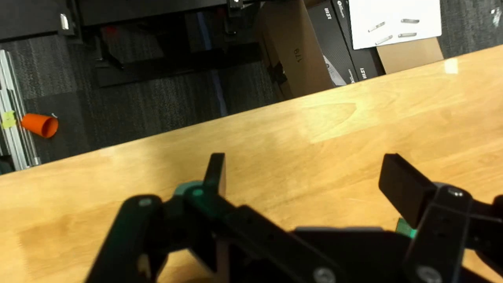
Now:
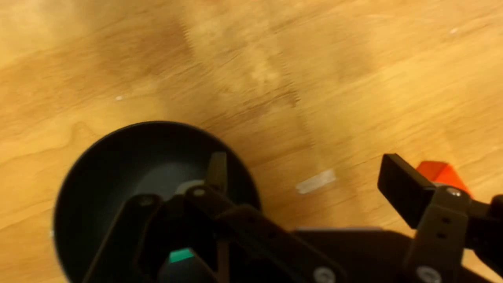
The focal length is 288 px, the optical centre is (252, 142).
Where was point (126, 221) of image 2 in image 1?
on the gripper
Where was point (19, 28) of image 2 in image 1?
[106, 182]
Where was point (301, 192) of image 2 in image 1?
out of view
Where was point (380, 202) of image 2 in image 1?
out of view
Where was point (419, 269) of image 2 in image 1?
on the gripper
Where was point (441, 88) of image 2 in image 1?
hidden
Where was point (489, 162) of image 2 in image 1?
out of view
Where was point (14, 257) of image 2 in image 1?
out of view
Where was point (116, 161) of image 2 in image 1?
out of view
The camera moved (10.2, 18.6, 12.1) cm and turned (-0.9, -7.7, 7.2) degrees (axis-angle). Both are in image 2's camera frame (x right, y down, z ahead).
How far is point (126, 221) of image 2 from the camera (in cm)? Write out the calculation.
Same point in image 1: it moves with the camera, so can't triangulate
Estimated depth ≈ 9.5 cm
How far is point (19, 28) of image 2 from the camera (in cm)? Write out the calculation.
Same point in image 1: (106, 182)
Lens distortion: small
Corrected for the turn = (106, 182) rotated by (0.9, 7.7, -7.2) degrees = (157, 190)
Parallax in y = 190 - 28 = 162 px
Pixels from centre = 190 - 142 = 48 px
Depth = (focal length · move down - pixels from centre · move ahead) / parallax = (288 · 18.6 - 48 · 12.1) / 162 = (5356.8 - 580.8) / 162 = 4776 / 162 = 29.5 cm
